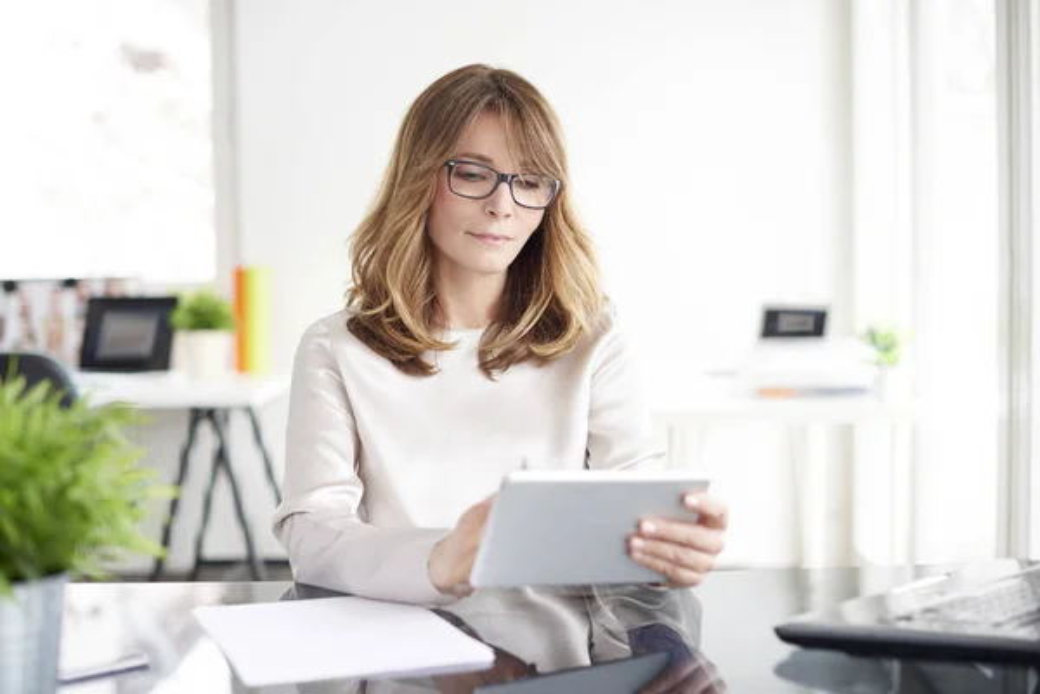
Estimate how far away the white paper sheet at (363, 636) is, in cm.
99.3
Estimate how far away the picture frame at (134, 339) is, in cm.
385.4
